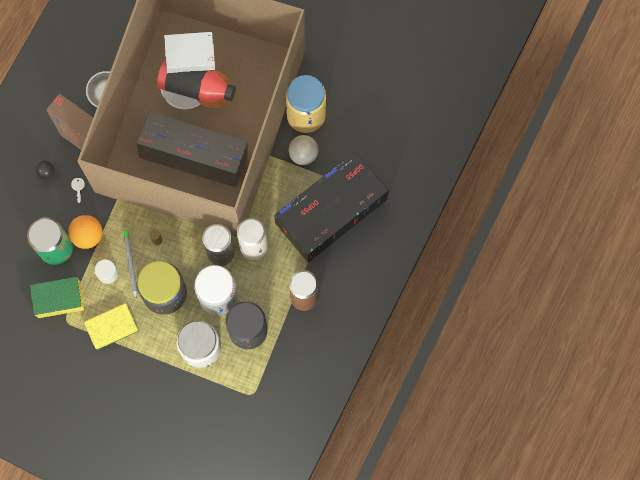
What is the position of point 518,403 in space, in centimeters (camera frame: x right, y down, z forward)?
(49.4, 40.7, 366.0)

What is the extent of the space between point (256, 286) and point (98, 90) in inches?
19.83

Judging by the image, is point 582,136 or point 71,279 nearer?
point 71,279

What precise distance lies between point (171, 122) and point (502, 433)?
4.310 ft

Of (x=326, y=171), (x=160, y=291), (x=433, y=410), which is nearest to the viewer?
(x=160, y=291)

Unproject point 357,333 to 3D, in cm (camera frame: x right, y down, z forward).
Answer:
(7.1, 17.8, 279.9)

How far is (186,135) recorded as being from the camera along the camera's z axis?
280.6cm

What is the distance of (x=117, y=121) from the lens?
9.318 ft

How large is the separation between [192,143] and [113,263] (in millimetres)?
273

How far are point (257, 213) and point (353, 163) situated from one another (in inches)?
8.41

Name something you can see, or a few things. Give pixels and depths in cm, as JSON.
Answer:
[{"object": "can", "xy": [252, 238], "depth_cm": 269.9}, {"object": "box", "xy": [192, 149], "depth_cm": 279.6}]

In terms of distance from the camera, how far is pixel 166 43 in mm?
2741

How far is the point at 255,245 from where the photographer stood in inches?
106.40

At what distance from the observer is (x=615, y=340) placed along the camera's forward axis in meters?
3.70

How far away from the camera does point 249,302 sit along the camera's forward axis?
2699 mm

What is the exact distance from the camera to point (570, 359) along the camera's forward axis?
368.6 cm

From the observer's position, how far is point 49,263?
281.4 centimetres

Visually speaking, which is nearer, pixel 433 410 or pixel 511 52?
pixel 511 52
